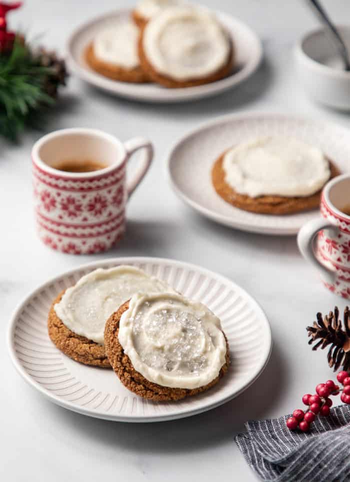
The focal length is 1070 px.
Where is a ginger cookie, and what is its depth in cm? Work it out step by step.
Pixel: (266, 199)
Edges: (215, 190), (319, 198)
Apparent size = sqrt((319 - 215)^2 + (198 - 190)^2) = 104 px
Physical size: about 7.4 cm
Depth = focal length * physical size / apparent size = 1070 * 7.4 / 104 = 76.1 cm
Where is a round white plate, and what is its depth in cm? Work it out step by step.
Pixel: (104, 381)
Edges: (12, 359), (270, 331)
Apparent size = sqrt((270 - 12)^2 + (359 - 331)^2) = 260 px
Physical size: about 15.3 cm
Depth = focal length * physical size / apparent size = 1070 * 15.3 / 260 = 63.0 cm
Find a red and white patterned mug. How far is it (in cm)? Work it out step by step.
Pixel: (84, 193)
Edges: (63, 252), (102, 132)
Apparent size = sqrt((102 - 63)^2 + (252 - 132)^2) = 126 px
Physical size: about 8.6 cm
Depth = focal length * physical size / apparent size = 1070 * 8.6 / 126 = 73.0 cm
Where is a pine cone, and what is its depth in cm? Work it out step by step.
Pixel: (54, 69)
Edges: (43, 47), (56, 96)
Apparent size = sqrt((56 - 43)^2 + (96 - 47)^2) = 51 px
Physical size: about 4.2 cm
Depth = focal length * physical size / apparent size = 1070 * 4.2 / 51 = 88.1 cm
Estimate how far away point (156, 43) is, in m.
0.890
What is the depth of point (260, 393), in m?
0.637
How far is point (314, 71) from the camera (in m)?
0.879
